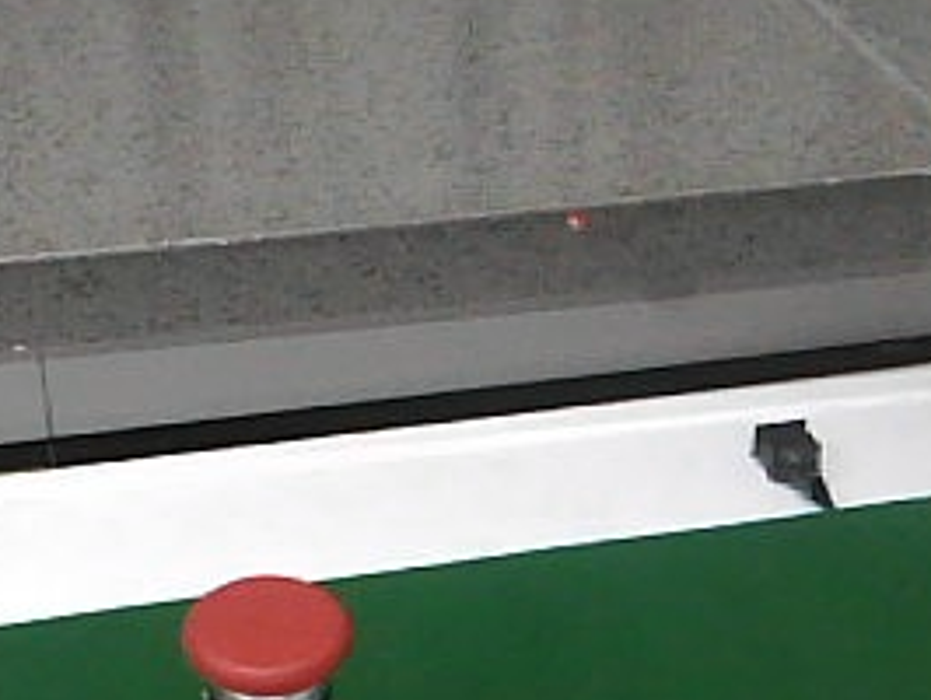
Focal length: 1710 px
- What's the red button's width?
- about 3.8 centimetres
- What's the range from the camera to the red button?
- about 38.1 centimetres
